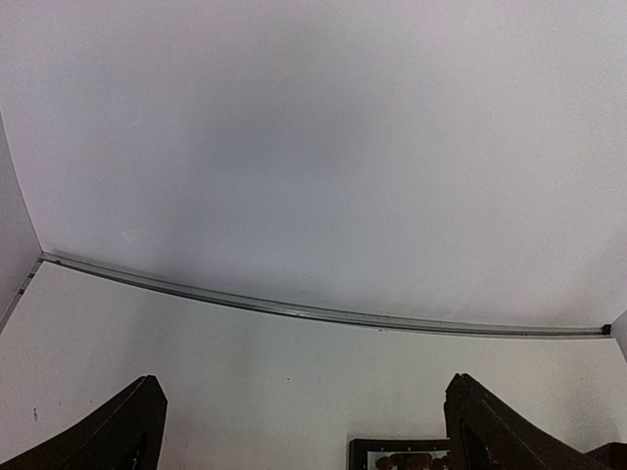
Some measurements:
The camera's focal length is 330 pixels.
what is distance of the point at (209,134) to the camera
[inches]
11.3 in
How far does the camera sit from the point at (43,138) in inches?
11.0 in
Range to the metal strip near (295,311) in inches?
16.9 in
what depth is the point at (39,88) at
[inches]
9.5 in
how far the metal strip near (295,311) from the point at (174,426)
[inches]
8.4 in
